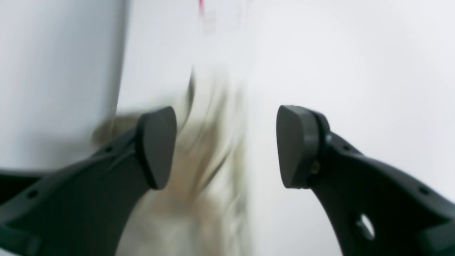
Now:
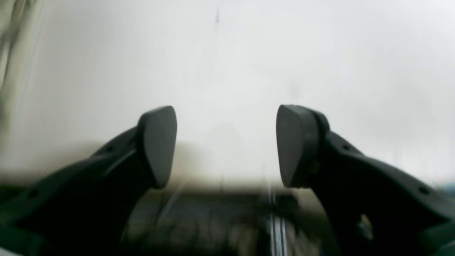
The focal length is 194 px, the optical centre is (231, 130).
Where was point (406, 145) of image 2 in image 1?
out of view
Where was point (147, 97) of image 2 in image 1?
out of view
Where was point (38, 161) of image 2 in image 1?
out of view
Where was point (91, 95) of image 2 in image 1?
out of view
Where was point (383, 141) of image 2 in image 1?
out of view
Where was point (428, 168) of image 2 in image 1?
out of view
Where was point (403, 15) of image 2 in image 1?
out of view
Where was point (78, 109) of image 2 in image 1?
out of view
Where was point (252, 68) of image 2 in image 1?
out of view
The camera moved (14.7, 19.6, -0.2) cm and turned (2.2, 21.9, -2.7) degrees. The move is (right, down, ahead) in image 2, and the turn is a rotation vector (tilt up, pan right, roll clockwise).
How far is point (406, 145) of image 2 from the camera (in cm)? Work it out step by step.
In image 1: out of view, so can't triangulate
Estimated depth ≈ 18.5 cm
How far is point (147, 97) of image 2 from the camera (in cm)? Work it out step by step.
In image 1: out of view, so can't triangulate
Estimated depth ≈ 18.9 cm
